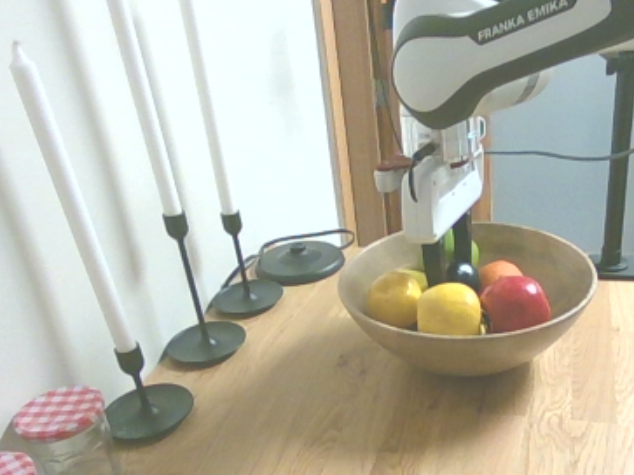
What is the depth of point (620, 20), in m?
0.504
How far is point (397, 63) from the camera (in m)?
0.618
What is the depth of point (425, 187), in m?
0.710
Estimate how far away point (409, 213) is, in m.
0.724
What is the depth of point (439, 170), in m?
0.731
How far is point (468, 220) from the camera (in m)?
0.860
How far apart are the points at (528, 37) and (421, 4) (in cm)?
18.7
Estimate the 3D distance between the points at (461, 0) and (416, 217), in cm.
21.6
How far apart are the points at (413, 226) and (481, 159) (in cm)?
18.5
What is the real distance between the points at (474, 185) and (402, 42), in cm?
26.4
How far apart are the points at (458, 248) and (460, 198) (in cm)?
9.2
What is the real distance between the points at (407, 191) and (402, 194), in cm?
0.7
